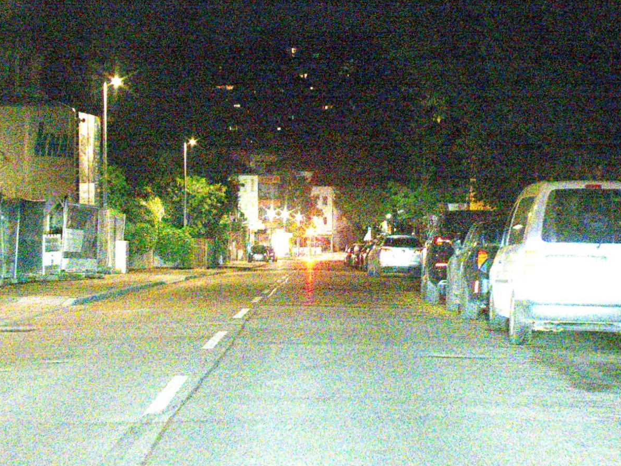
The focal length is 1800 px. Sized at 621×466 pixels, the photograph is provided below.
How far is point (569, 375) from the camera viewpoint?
51.1ft

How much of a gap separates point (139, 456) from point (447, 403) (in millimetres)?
3475

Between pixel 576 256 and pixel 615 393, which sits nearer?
pixel 615 393

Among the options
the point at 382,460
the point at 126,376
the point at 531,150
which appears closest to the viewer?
the point at 382,460

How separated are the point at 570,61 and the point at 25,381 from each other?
81.1 feet

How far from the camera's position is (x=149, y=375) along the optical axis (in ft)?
49.8

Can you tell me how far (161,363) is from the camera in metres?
16.3

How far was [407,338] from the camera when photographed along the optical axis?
19.9 meters

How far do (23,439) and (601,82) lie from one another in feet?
83.3

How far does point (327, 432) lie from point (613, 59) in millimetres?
24483

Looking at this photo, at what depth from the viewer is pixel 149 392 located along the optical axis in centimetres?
1389

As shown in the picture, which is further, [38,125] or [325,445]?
[38,125]

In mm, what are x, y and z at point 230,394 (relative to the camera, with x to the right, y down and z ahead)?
(-607, 1222, 13704)

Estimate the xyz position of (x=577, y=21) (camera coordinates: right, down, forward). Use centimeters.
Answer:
(450, -354, 3011)

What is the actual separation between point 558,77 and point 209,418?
2540 cm

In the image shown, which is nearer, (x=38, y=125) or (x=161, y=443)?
(x=161, y=443)

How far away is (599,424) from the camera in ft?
39.4

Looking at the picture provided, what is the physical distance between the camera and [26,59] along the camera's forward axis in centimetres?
7256

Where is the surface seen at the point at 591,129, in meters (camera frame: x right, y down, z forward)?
(5.93, -2.16, 37.75)

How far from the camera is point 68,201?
49.9 metres

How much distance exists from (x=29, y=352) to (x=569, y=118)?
21.7 metres

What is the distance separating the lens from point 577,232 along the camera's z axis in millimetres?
18826

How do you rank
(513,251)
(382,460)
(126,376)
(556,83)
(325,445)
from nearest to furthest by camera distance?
(382,460) < (325,445) < (126,376) < (513,251) < (556,83)
